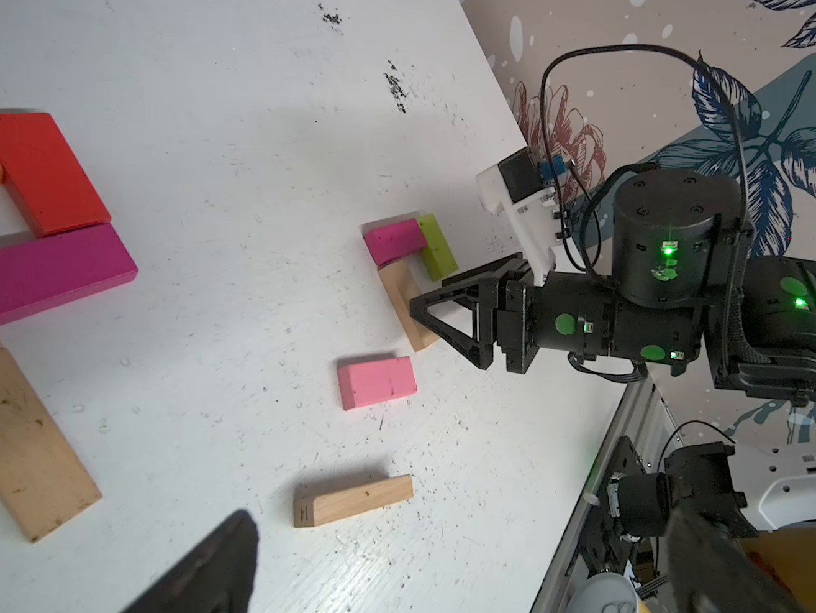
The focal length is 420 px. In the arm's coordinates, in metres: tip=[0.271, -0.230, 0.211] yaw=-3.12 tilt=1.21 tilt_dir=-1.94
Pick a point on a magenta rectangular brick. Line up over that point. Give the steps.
Magenta rectangular brick: at (29, 277)
Spot straight below the gripper: (184, 557)
Gap right in the image ≈ -0.104 m
Gap up in the image ≈ 0.101 m
Image right, in the arm's axes = (cos(yaw), sin(yaw)) = (cos(-3.12), sin(-3.12)) = (-1.000, -0.022)
Image up, in the arm's axes = (-sin(yaw), cos(yaw)) = (0.022, -1.000)
Move = gap right · image right + gap up · image up = -0.104 · (-1.000, -0.022) + 0.101 · (0.022, -1.000) = (0.106, -0.099) m
Goal = tip + move = (0.271, -0.230) + (0.106, -0.099) = (0.377, -0.329) m
Length of the move = √(0.106² + (-0.099)²) = 0.145 m
Lined up before the move (within 0.02 m)? 0.145 ≥ 0.02, so no
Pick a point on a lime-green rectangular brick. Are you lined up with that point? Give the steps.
Lime-green rectangular brick: at (439, 259)
Spot straight below the gripper: (184, 557)
Gap right in the image ≈ 0.147 m
Gap up in the image ≈ 0.240 m
Image right, in the arm's axes = (cos(yaw), sin(yaw)) = (cos(-3.12), sin(-3.12)) = (-1.000, -0.022)
Image up, in the arm's axes = (-sin(yaw), cos(yaw)) = (0.022, -1.000)
Move = gap right · image right + gap up · image up = 0.147 · (-1.000, -0.022) + 0.240 · (0.022, -1.000) = (-0.142, -0.243) m
Goal = tip + move = (0.271, -0.230) + (-0.142, -0.243) = (0.129, -0.473) m
Length of the move = √((-0.142)² + (-0.243)²) = 0.281 m
Lined up (within 0.02 m)? 0.281 ≥ 0.02, so no
